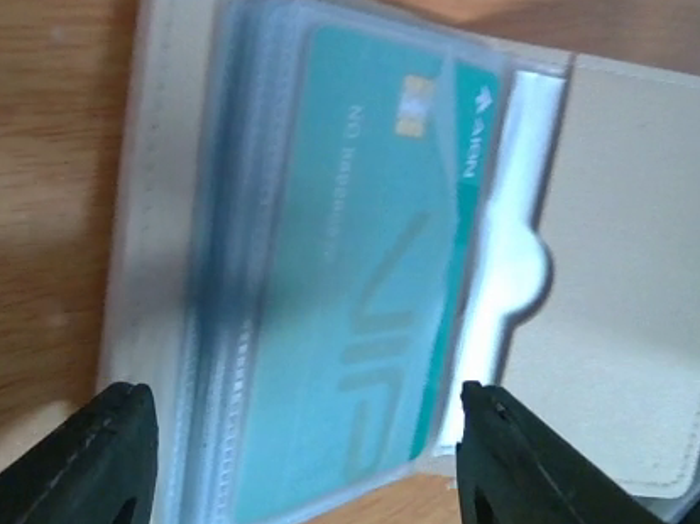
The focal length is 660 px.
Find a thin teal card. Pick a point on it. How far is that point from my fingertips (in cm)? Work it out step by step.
Where the fingertips would meet: pixel (306, 420), depth ≈ 9.5 cm
Thin teal card: pixel (396, 115), depth ≈ 11.6 cm
Forward = object depth - fingertip depth = 11.6 - 9.5 = 2.1 cm
Right of the fingertips ≈ 1.6 cm
Down from the fingertips ≈ -4.6 cm
Straight-line distance = sqrt(forward^2 + right^2 + down^2) = sqrt(2.1^2 + 1.6^2 + (-4.6)^2) = 5.3 cm
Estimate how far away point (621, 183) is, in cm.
14.8
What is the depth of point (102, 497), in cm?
7.8
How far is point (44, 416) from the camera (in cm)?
10.1
